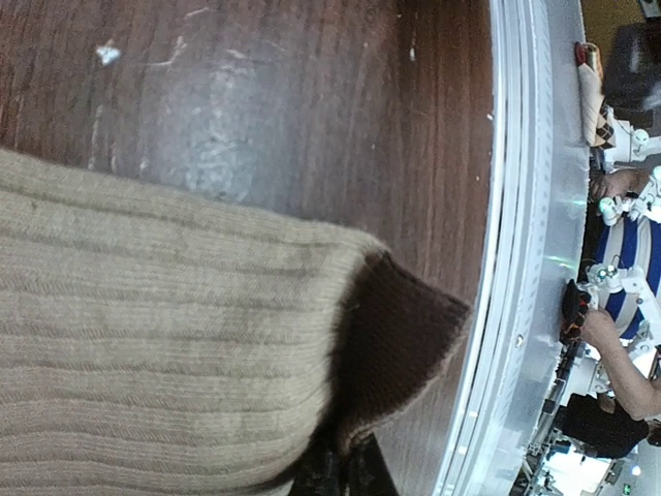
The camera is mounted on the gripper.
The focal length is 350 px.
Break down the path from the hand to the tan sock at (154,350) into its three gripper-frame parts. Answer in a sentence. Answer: The gripper-frame move from the fingertips to the tan sock at (154,350) is 3.2 cm to the left, 5.1 cm up and 2.3 cm back.
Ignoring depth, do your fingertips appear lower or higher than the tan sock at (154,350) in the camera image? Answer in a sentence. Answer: In the camera image, the fingertips appear lower than the tan sock at (154,350).
